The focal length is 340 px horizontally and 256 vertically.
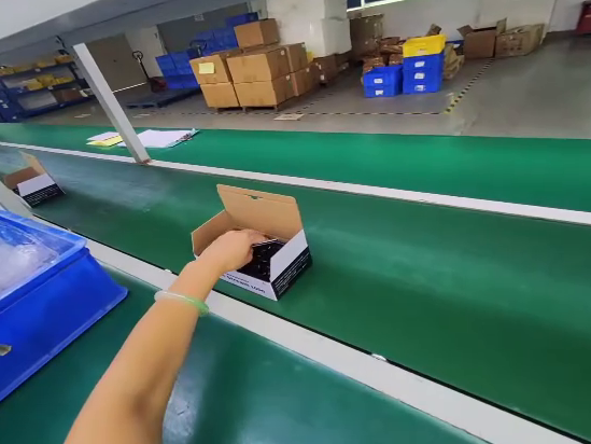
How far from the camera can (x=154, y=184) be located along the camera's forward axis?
1000 millimetres

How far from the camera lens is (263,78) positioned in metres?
3.352

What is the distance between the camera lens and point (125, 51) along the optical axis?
21.696 feet

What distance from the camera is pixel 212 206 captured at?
2.759ft

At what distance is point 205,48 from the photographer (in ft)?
14.723

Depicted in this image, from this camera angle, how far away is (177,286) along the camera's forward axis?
44.6 cm

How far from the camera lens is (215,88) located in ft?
11.495

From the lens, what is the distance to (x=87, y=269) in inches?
19.99

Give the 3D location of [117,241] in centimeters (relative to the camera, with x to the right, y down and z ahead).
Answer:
(-41.5, 6.1, 75.7)

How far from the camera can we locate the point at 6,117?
6.592 metres

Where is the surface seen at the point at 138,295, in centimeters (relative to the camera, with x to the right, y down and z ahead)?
(-28.1, 17.1, 60.1)
